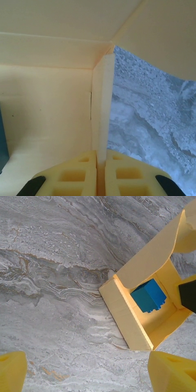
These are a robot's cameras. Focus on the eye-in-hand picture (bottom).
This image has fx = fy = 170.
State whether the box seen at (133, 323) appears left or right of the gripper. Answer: Right
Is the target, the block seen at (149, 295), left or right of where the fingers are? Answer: Right
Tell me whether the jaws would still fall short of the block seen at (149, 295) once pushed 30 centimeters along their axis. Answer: No
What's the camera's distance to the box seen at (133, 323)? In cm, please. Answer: 21.4 centimeters
